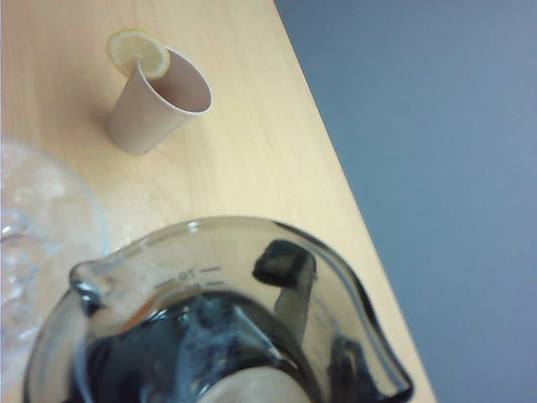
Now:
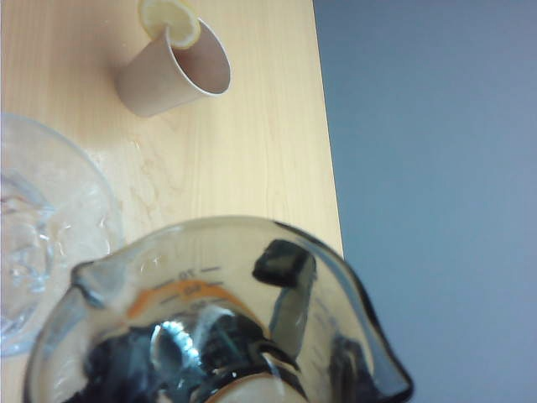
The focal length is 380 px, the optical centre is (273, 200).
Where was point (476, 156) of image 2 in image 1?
[478, 114]
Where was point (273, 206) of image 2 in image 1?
[288, 214]
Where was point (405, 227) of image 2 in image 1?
[427, 203]
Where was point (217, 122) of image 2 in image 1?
[213, 145]
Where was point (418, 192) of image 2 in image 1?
[430, 165]
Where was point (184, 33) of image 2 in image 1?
[155, 62]
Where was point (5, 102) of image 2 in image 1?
[3, 167]
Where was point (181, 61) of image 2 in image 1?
[161, 91]
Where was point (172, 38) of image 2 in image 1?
[145, 70]
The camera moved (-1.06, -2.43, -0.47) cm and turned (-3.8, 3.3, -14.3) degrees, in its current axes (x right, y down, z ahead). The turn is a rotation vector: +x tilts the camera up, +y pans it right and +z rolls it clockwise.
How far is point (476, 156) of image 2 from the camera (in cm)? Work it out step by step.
In image 1: (478, 114)
Lens distortion: small
With the camera's turn undone = (478, 114) rotated by (3.8, -3.3, 14.3) degrees = (471, 140)
Parallax in y = 140 - 156 = -16 px
Pixels from centre = 140 - 200 = -60 px
Depth = (focal length * move down - pixels from centre * move ahead) / parallax = (380 * (-2.43) - (-60) * (-0.47)) / (-16) = (-923.4 - 28.2) / (-16) = -951.6 / (-16) = 59.5 cm
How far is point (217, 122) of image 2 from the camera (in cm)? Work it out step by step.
In image 1: (213, 145)
Lens distortion: small
With the camera's turn undone = (213, 145) rotated by (3.8, -3.3, 14.3) degrees = (209, 102)
Parallax in y = 102 - 122 = -20 px
Pixels from centre = 102 - 200 = -98 px
Depth = (focal length * move down - pixels from centre * move ahead) / parallax = (380 * (-2.43) - (-98) * (-0.47)) / (-20) = (-923.4 - 46.06) / (-20) = -969.46 / (-20) = 48.5 cm
